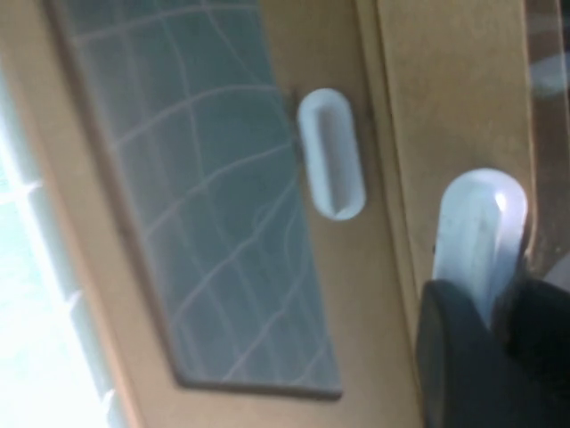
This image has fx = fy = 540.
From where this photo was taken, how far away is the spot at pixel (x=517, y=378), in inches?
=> 3.0 inches
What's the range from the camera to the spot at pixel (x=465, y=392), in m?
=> 0.073 meters
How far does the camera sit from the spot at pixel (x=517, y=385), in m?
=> 0.075 meters
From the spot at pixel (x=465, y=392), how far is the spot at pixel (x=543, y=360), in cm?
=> 4.0 centimeters
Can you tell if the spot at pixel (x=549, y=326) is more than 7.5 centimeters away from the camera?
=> yes
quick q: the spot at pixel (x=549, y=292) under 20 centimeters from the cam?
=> yes
